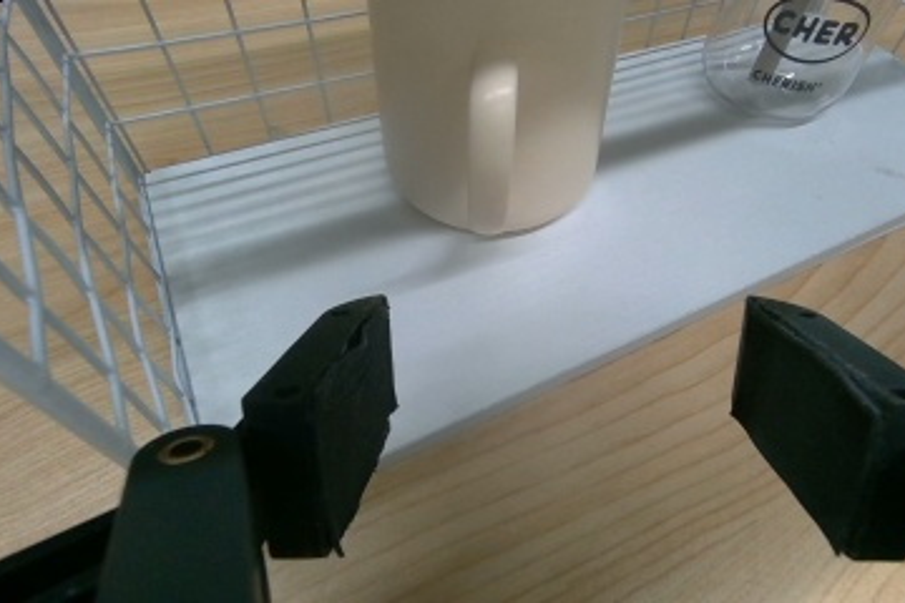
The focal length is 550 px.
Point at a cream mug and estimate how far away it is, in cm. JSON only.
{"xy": [493, 69], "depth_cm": 13.5}
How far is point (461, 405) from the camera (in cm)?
16.7
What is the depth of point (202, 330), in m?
0.176
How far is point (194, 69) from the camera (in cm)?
28.4
